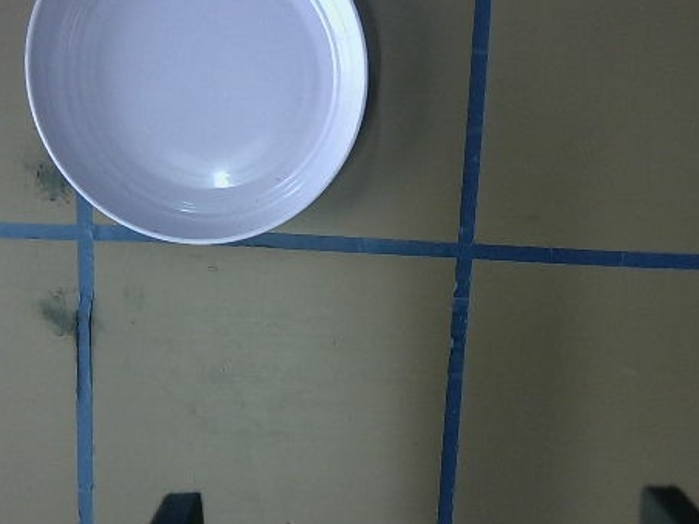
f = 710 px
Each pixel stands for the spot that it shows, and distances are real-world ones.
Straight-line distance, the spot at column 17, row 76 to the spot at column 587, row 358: 0.398 m.
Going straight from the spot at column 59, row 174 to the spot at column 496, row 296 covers 0.285 m.
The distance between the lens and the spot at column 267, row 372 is 0.466 m.
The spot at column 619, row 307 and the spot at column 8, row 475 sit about 0.417 m from each other.
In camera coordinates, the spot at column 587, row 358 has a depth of 0.454 m.
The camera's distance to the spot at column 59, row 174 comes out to 0.450 m.
